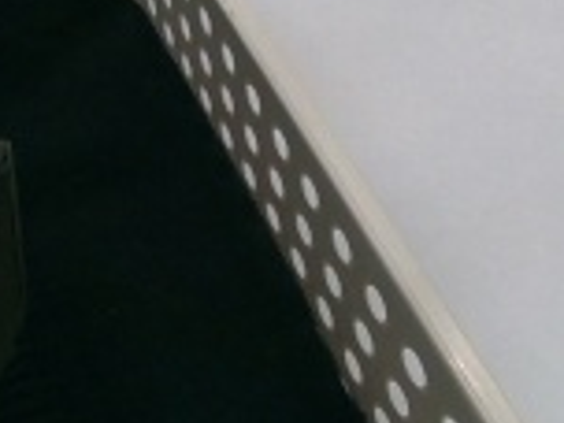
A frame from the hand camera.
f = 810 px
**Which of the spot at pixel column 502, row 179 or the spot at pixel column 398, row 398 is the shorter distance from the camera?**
spot at pixel column 398, row 398

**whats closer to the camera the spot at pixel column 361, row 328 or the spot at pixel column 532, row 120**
spot at pixel column 361, row 328

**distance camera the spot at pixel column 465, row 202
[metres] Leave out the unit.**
0.263

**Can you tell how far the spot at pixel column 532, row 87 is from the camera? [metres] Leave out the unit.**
0.291

